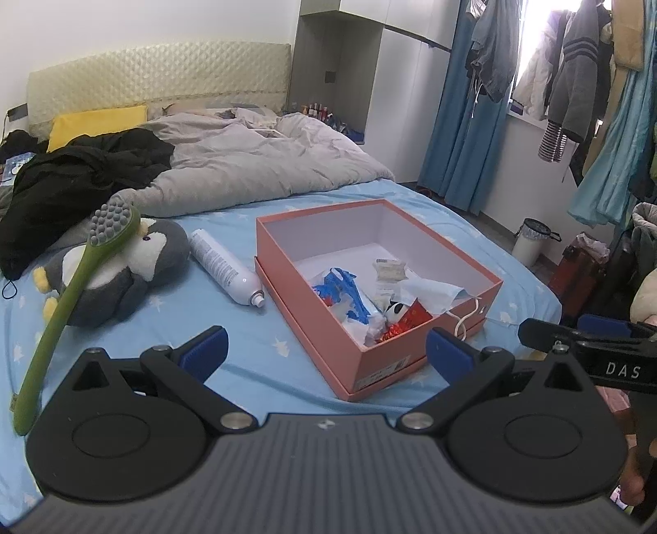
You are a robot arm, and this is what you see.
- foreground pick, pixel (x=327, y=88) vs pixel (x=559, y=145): pixel (x=559, y=145)
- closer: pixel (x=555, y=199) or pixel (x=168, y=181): pixel (x=168, y=181)
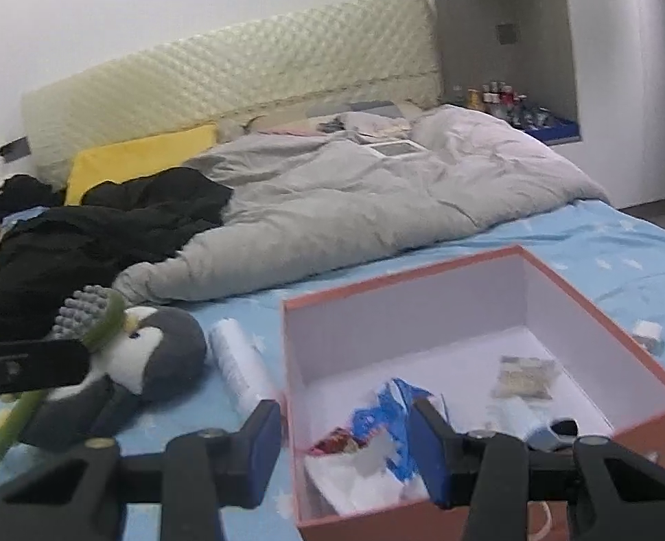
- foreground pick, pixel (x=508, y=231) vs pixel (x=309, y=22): pixel (x=508, y=231)
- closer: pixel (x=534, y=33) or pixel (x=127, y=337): pixel (x=127, y=337)
